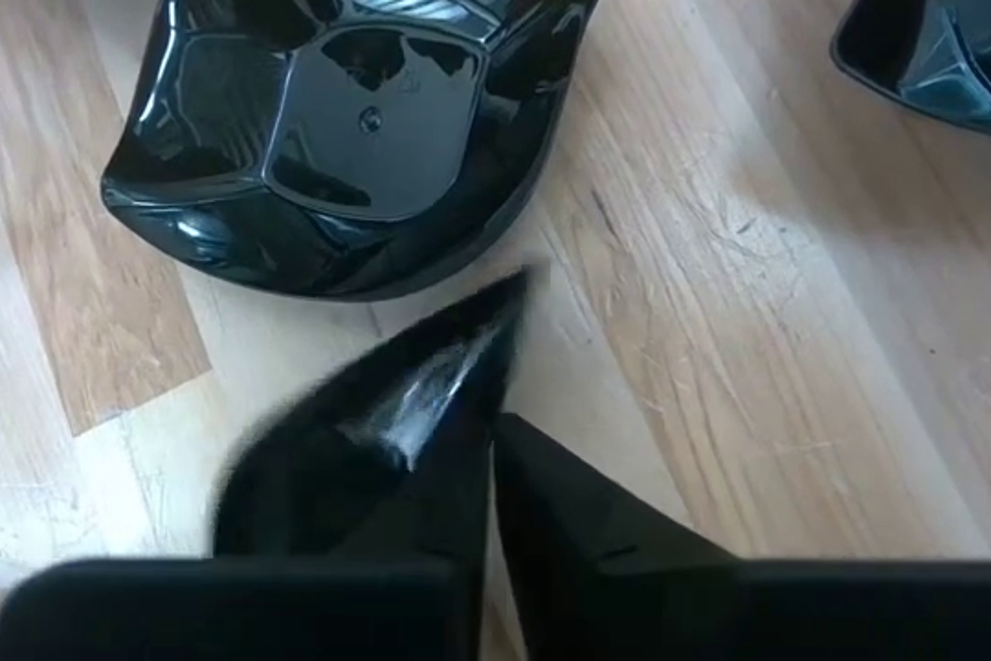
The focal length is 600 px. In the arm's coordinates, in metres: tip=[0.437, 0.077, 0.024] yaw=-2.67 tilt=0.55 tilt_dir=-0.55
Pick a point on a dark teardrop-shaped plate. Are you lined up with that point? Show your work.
Dark teardrop-shaped plate: pixel (380, 432)
Going straight down, the gripper lands at: (508, 429)
Offset right in the image ≈ -0.023 m
Offset up in the image ≈ -0.001 m
Image right, in the arm's axes = (cos(yaw), sin(yaw)) = (cos(-2.67), sin(-2.67)) = (-0.891, -0.454)
Image up, in the arm's axes = (-sin(yaw), cos(yaw)) = (0.454, -0.891)
Move = offset right × image right + offset up × image up = -0.023 × (-0.891, -0.454) + (-0.001) × (0.454, -0.891) = (0.020, 0.011) m
New position = tip + move = (0.437, 0.077) + (0.020, 0.011) = (0.457, 0.088) m
Length of the move = √(0.020² + 0.011²) = 0.023 m
Lined up (within 0.02 m)? 0.023 ≥ 0.02, so no
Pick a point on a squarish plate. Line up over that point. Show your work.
Squarish plate: pixel (351, 136)
Going straight down, the gripper lands at: (508, 429)
Offset right in the image ≈ -0.032 m
Offset up in the image ≈ 0.063 m
Image right, in the arm's axes = (cos(yaw), sin(yaw)) = (cos(-2.67), sin(-2.67)) = (-0.891, -0.454)
Image up, in the arm's axes = (-sin(yaw), cos(yaw)) = (0.454, -0.891)
Move = offset right × image right + offset up × image up = -0.032 × (-0.891, -0.454) + 0.063 × (0.454, -0.891) = (0.057, -0.042) m
New position = tip + move = (0.437, 0.077) + (0.057, -0.042) = (0.494, 0.035) m
Length of the move = √(0.057² + (-0.042)²) = 0.071 m
Lined up already (within 0.02 m)? 0.071 ≥ 0.02, so no
